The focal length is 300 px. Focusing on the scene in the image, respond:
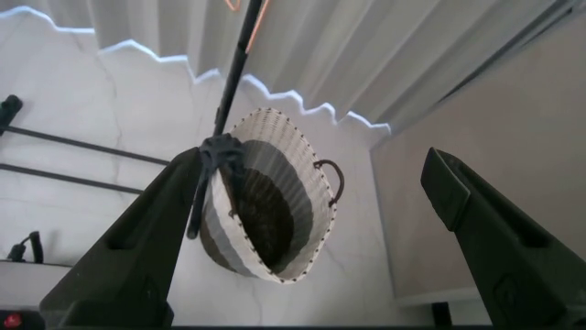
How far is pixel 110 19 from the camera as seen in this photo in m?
1.234

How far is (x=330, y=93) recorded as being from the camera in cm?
155.8

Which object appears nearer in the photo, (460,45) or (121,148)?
(121,148)

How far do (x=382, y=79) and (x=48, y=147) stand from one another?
4.725ft

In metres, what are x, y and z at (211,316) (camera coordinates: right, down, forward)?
(-0.267, 0.516, 1.004)

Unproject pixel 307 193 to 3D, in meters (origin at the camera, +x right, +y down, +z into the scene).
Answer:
(0.058, 0.094, 1.000)

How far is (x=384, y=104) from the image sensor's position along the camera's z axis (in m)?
1.622

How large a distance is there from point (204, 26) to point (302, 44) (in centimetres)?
41.9

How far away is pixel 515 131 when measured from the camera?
995mm

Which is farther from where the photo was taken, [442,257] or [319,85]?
[319,85]

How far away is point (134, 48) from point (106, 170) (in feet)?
2.098

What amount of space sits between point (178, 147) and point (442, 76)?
4.300ft

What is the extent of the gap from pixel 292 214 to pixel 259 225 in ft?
0.572

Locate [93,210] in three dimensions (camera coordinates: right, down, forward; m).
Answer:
(-0.683, 0.154, 1.016)

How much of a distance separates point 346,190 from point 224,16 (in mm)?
948

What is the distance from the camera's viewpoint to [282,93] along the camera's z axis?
1.573m

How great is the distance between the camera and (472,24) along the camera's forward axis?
121.0 cm

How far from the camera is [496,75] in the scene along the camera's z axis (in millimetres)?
1108

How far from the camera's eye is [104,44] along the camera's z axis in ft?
4.266

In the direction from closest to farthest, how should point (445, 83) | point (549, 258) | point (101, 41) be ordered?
1. point (549, 258)
2. point (101, 41)
3. point (445, 83)

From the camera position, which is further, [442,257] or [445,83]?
[445,83]

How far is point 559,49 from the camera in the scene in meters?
0.932

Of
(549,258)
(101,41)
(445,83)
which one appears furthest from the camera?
(445,83)
